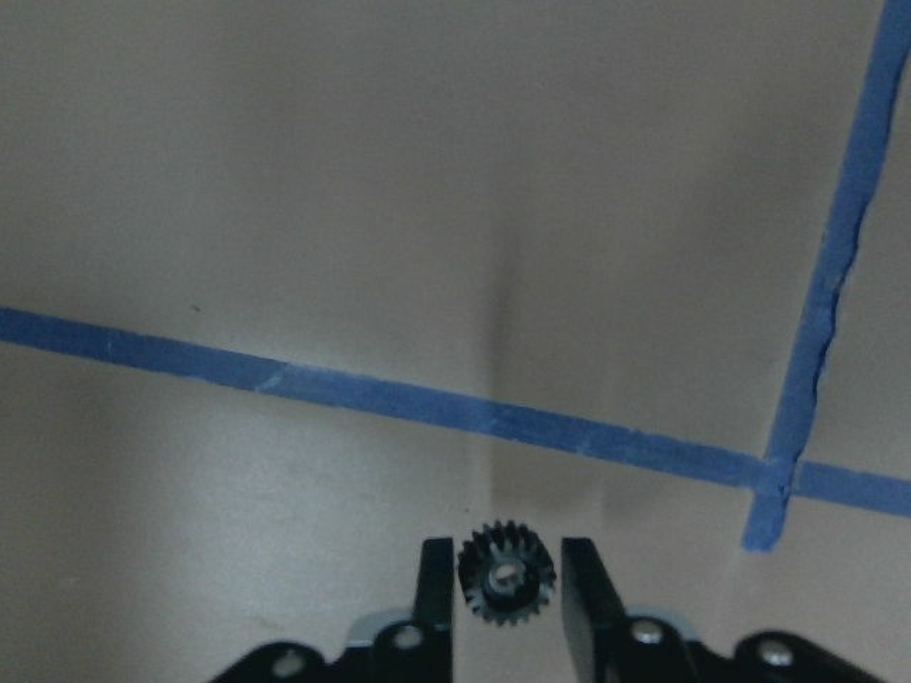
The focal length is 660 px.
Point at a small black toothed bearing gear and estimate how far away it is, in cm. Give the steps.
Location: (507, 575)
Opposite edges: (494, 524), (518, 619)
Size in the image = √((518 - 494)² + (619 - 524)²) = 98 px
True size ≈ 2.2 cm
Distance from the camera = focal length · true size / size in the image = 660 · 2.2 / 98 = 14.8 cm
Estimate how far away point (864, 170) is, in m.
0.165
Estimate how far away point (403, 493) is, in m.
0.186
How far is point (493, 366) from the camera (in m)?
0.179
